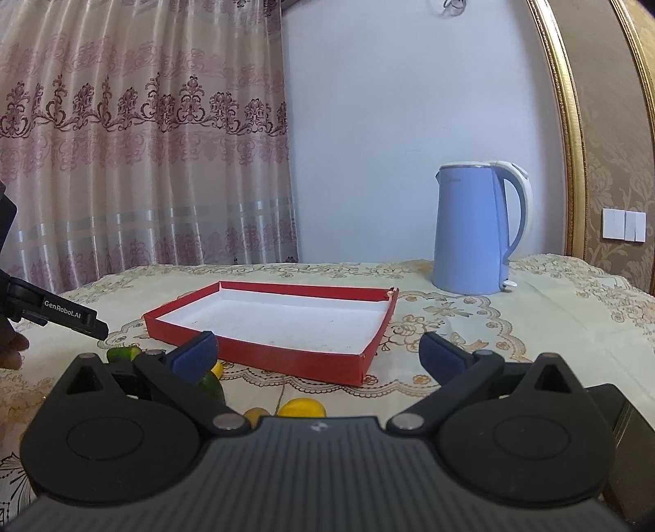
pixel 283,77 depth (from camera): 55 inches
farthest of pixel 255,228 and pixel 351,291: Pixel 255,228
direct distance pixel 398,256–pixel 202,120: 39 inches
depth to pixel 202,120: 44 inches
pixel 484,283 observed depth: 19 inches
